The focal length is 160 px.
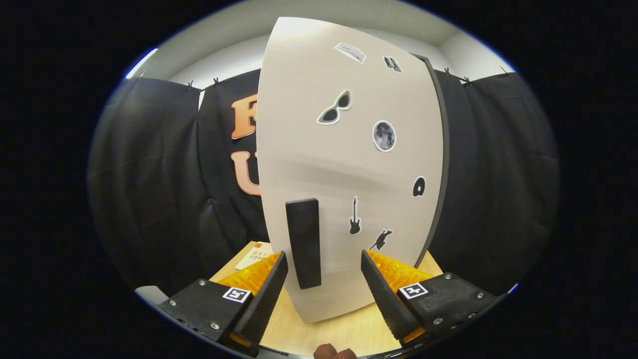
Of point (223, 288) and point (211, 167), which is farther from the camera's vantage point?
point (211, 167)

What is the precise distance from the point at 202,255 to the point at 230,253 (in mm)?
216

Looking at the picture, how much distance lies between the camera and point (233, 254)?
0.931 metres

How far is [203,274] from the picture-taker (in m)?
0.738

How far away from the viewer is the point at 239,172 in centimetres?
82.9

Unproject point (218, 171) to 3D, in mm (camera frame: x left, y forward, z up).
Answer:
(640, 845, 103)

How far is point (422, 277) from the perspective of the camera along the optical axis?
8.0 centimetres

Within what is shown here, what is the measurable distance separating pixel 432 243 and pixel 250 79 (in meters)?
1.639

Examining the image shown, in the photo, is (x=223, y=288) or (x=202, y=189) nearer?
(x=223, y=288)

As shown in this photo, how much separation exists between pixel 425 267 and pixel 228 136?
130.3cm

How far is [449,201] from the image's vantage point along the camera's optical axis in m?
0.732

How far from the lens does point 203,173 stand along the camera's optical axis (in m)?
0.826

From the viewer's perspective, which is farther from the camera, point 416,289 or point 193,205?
point 193,205

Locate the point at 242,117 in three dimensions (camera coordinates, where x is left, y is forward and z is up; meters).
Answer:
(0.456, 0.767, 0.441)

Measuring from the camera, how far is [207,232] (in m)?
0.814

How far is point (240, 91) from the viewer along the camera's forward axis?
746 millimetres

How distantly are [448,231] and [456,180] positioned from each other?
36.9 cm

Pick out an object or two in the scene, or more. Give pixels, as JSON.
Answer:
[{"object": "dark cloth wall", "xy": [150, 189]}, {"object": "small card", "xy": [255, 258]}, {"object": "round moon", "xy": [384, 136]}, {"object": "bench", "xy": [338, 331]}, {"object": "guitar", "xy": [354, 219]}, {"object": "cabinet door", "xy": [344, 165]}]
